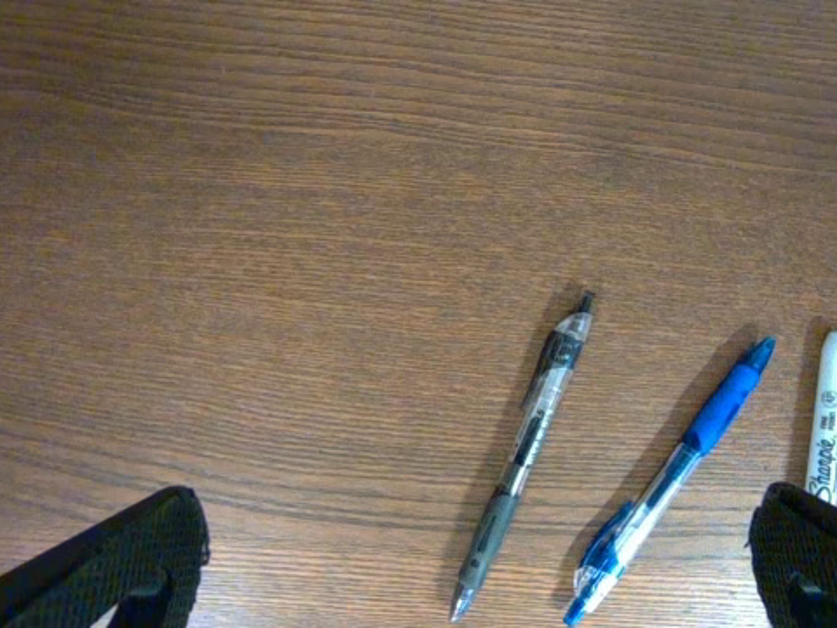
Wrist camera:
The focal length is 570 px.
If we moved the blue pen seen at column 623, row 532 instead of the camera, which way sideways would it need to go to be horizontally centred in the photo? Left
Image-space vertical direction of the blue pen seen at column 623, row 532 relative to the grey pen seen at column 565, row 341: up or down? Down
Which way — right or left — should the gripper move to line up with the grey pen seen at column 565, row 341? Right
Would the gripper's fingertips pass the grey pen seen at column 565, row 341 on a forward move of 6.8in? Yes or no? Yes
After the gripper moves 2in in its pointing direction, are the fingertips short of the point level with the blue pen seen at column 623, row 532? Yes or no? Yes
